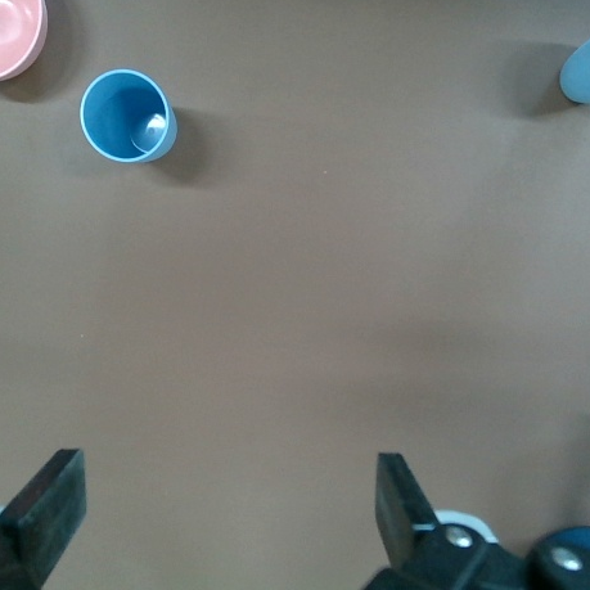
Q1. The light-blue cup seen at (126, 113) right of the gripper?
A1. no

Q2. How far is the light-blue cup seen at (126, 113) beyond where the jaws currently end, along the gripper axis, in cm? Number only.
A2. 37.8

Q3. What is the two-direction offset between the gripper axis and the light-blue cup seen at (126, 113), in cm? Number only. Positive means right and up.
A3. -13.3, 19.4

